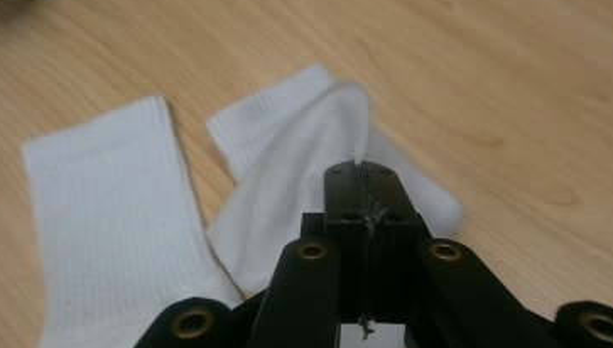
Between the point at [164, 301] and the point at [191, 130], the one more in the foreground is the point at [164, 301].
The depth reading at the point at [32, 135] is twenty centimetres.
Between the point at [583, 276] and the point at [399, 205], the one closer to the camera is the point at [399, 205].
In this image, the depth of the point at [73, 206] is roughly seventeen centimetres.
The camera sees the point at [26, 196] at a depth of eighteen centimetres.
